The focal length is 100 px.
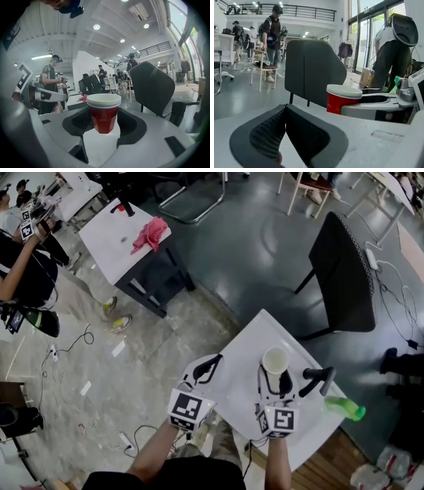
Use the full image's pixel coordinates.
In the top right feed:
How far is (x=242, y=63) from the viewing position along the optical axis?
2558 millimetres

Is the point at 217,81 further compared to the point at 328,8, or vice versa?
the point at 328,8

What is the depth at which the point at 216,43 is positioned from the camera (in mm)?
833

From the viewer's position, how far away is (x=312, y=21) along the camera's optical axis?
481.4 centimetres

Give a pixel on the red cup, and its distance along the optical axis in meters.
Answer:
[343,99], 0.189 meters

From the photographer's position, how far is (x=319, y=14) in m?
4.845

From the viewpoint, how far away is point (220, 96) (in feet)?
3.007

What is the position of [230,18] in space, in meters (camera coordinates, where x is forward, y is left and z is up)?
(3.208, 5.080, 3.674)

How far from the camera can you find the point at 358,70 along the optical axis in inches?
170.92

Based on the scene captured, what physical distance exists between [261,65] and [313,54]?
1.055m

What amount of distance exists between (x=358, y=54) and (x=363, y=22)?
1.405m

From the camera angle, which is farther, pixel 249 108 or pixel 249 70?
pixel 249 70

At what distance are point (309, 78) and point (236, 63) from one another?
3.258 m

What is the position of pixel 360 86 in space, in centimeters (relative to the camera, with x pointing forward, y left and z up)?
(277.5, -113.3, -9.2)

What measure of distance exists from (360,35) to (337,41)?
1.545 meters

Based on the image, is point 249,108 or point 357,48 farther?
point 357,48

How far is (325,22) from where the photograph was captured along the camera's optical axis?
197.63 inches

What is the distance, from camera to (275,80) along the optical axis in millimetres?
1737
